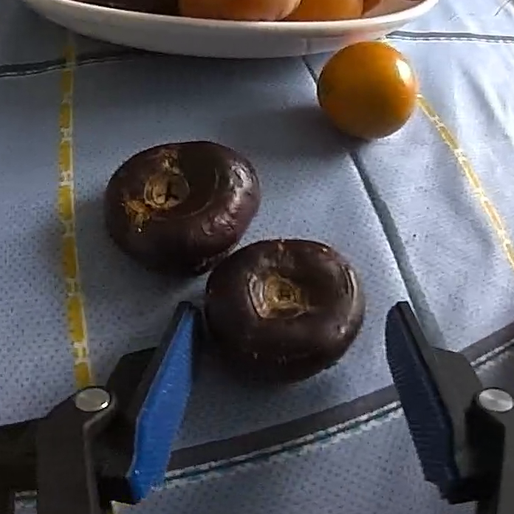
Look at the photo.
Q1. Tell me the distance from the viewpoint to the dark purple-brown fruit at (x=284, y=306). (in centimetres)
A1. Maybe 11.5 centimetres.

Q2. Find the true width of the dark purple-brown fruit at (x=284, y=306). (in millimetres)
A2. Probably around 42 millimetres.

